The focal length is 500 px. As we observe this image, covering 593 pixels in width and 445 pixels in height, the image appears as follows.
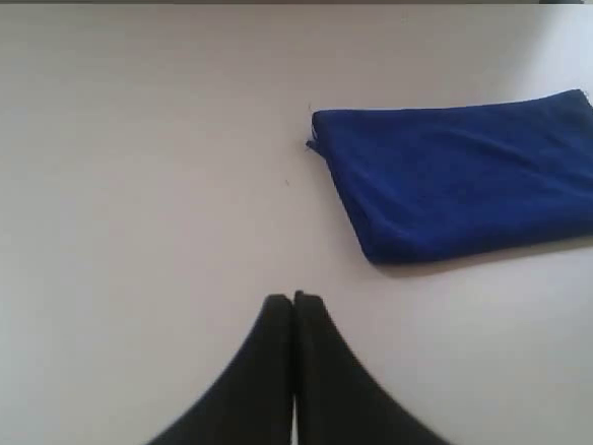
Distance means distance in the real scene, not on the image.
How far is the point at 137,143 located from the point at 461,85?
34.8 cm

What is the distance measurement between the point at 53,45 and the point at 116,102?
0.132m

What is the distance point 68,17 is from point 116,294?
411mm

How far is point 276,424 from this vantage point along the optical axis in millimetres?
69

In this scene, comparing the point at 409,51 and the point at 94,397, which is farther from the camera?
the point at 409,51

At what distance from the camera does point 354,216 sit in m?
0.386

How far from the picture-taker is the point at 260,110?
1.602ft

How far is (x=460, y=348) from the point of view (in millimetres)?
325

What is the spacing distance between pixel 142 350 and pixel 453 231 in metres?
0.233

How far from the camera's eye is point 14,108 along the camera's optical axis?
44.5 cm

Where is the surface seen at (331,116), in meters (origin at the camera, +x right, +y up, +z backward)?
(0.032, 0.097, -0.454)

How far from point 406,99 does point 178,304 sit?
331 millimetres

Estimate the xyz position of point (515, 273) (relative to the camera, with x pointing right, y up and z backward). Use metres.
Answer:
(0.160, -0.037, -0.375)

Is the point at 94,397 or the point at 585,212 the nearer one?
the point at 94,397

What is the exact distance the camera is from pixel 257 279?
13.51 inches

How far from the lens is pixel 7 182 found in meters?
0.379

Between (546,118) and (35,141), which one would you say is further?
(546,118)

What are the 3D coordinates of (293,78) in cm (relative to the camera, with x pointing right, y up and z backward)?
(-0.3, 15.5, -53.3)

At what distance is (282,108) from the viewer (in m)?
0.493

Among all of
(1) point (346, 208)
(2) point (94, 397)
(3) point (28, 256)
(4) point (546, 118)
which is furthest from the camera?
(4) point (546, 118)

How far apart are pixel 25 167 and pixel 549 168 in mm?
442

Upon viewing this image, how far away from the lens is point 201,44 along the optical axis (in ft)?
1.859

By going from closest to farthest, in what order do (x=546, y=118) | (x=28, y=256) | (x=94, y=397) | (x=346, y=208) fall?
(x=94, y=397), (x=28, y=256), (x=346, y=208), (x=546, y=118)
